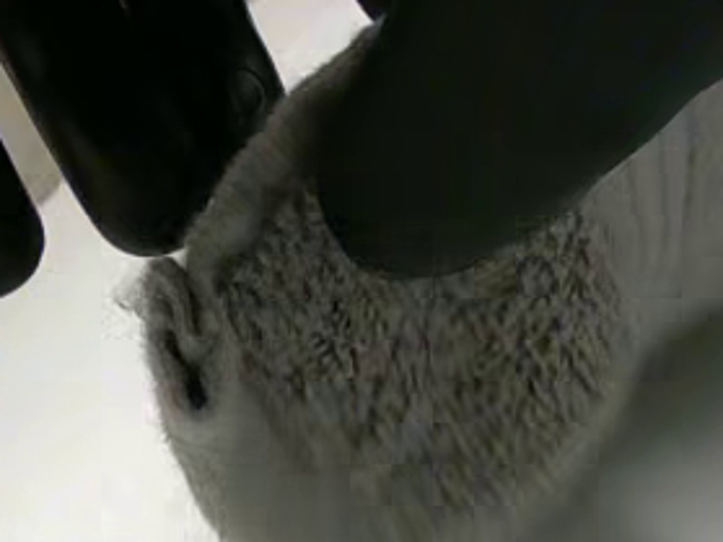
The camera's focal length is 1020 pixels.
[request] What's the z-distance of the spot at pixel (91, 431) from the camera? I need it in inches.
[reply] 16.7 inches
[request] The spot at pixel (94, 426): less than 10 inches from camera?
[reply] no
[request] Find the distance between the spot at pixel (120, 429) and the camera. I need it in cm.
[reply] 41.2 centimeters
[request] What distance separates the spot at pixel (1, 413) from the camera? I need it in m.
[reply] 0.497 meters
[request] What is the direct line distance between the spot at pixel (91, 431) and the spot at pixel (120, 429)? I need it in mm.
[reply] 21 millimeters
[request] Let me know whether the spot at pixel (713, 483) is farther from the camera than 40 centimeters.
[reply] no
